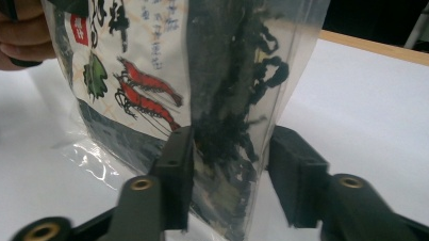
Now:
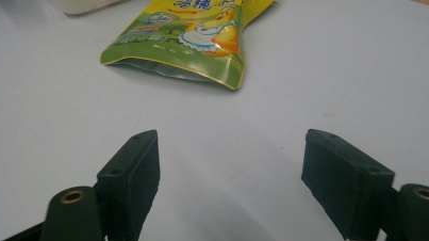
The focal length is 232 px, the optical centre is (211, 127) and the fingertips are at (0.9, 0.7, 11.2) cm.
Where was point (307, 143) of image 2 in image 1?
[280, 201]
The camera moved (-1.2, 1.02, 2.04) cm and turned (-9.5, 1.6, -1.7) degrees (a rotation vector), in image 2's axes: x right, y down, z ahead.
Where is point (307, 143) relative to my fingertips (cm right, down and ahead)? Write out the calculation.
Same point in image 1: (280, 201)
Lens distortion: small
Without the rotation = (280, 201) rotated by (9.5, -1.6, 1.7) degrees = (269, 162)
Parallax in x = 269 - 307 = -38 px
Pixels from centre = 269 - 211 = 58 px
Depth = (focal length · move right - pixels from centre · move ahead) / parallax = (232 · (-1.2) - 58 · 2.04) / (-38) = (-278.4 - 118.32) / (-38) = -396.72 / (-38) = 10.4 cm
Right of the camera = (x - centre x) · depth / focal length = (307 - 211) · 10.4 / 232 = 4.3 cm
Down from the camera = (y - centre y) · depth / focal length = (143 - 127) · 10.4 / 232 = 0.7 cm
Offset = (right, down, depth) - fingertips = (4.3, 0.7, 10.4) - (0.9, 0.7, 11.2) = (3.4, 0.0, -0.8) cm
Is that point where the fingertips would close? maybe
